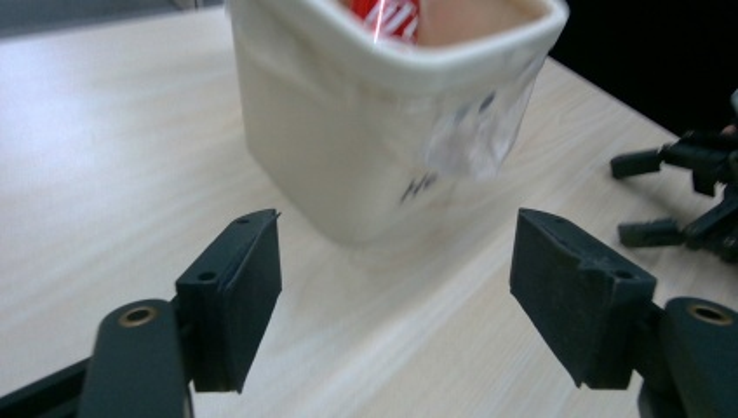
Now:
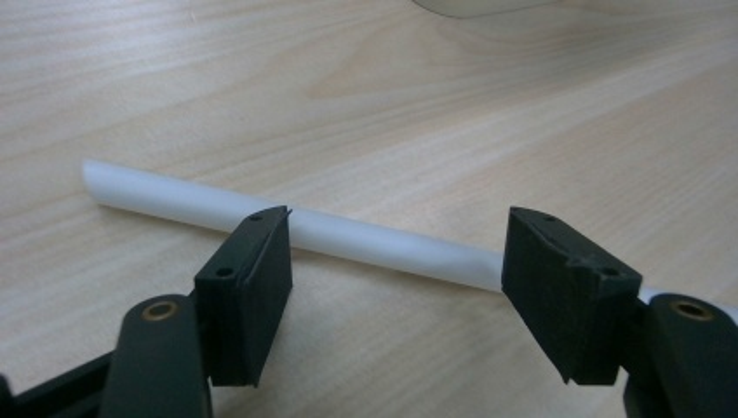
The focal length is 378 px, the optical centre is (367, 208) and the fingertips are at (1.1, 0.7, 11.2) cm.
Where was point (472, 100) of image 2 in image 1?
[380, 317]
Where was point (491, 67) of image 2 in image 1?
[390, 282]
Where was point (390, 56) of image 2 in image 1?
[321, 297]
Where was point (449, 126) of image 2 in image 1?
[368, 346]
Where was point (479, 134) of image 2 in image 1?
[388, 346]
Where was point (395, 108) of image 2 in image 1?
[331, 343]
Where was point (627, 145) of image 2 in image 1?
[486, 319]
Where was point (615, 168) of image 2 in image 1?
[480, 342]
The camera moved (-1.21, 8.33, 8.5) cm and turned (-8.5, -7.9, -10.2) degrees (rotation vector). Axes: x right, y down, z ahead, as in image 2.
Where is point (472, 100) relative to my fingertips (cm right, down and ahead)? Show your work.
In image 1: (380, 317)
Lens distortion: small
Corrected for the turn = (380, 317) rotated by (8.5, 7.9, 10.2) degrees = (417, 265)
Shift in y = 265 − 100 = 165 px
Pixels from centre = 265 − 208 = 57 px
Depth = (focal length × move down − pixels from centre × move ahead) / shift = (378 × 8.33 − 57 × 8.5) / 165 = (3148.74 − 484.5) / 165 = 2664.24 / 165 = 16.1 cm
Right of the camera = (x − centre x) × depth / focal length = (472 − 367) × 16.1 / 378 = 4.5 cm
Down from the camera = (y − centre y) × depth / focal length = (100 − 208) × 16.1 / 378 = -4.6 cm
Offset = (right, down, depth) − fingertips = (4.5, -4.6, 16.1) − (1.1, 0.7, 11.2) = (3.4, -5.3, 4.9) cm
Between the fingers? no
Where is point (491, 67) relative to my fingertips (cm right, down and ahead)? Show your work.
In image 1: (390, 282)
Lens distortion: small
Corrected for the turn = (390, 282) rotated by (8.5, 7.9, 10.2) degrees = (433, 233)
Shift in y = 233 − 67 = 166 px
Pixels from centre = 233 − 208 = 25 px
Depth = (focal length × move down − pixels from centre × move ahead) / shift = (378 × 8.33 − 25 × 8.5) / 166 = (3148.74 − 212.5) / 166 = 2936.24 / 166 = 17.7 cm
Right of the camera = (x − centre x) × depth / focal length = (491 − 367) × 17.7 / 378 = 5.8 cm
Down from the camera = (y − centre y) × depth / focal length = (67 − 208) × 17.7 / 378 = -6.6 cm
Offset = (right, down, depth) − fingertips = (5.8, -6.6, 17.7) − (1.1, 0.7, 11.2) = (4.7, -7.3, 6.5) cm
Between the fingers? no
